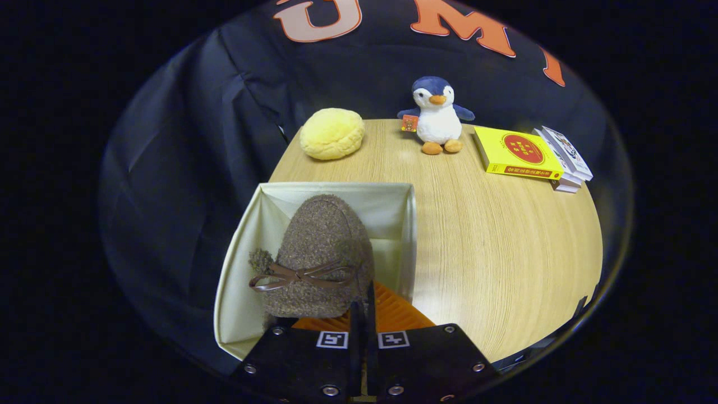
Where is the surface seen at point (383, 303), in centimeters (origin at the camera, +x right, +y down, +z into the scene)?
(1.2, 7.1, 10.6)

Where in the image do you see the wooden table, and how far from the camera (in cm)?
(493, 247), 28.4 cm

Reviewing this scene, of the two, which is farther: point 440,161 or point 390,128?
point 390,128

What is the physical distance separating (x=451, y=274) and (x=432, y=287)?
0.04 m

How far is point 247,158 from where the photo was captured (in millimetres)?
631

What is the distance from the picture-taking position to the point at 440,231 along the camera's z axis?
321mm

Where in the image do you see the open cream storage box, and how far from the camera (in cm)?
(239, 291), 17.2 cm

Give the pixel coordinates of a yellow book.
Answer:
[519,152]

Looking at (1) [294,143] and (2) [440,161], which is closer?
(2) [440,161]

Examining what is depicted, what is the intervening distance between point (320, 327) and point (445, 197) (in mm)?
357

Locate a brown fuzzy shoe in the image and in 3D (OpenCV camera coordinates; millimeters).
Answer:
(323, 247), at (-30, 32, 131)

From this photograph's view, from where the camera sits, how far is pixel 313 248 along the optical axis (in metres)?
0.13

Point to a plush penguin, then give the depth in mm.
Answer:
(437, 117), 358 mm

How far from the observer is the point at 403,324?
0.265 feet

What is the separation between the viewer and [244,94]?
1.501ft

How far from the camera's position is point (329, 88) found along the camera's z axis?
0.54 meters

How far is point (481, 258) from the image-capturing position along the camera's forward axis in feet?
0.91

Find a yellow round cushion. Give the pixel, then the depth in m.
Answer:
(331, 133), 0.371 m

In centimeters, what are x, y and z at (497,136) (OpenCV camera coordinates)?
(37.8, -23.8, 38.3)

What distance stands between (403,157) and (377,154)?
0.07m

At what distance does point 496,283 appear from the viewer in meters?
0.25

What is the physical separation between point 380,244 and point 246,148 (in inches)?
27.27

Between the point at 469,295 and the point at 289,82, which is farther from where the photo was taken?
the point at 289,82
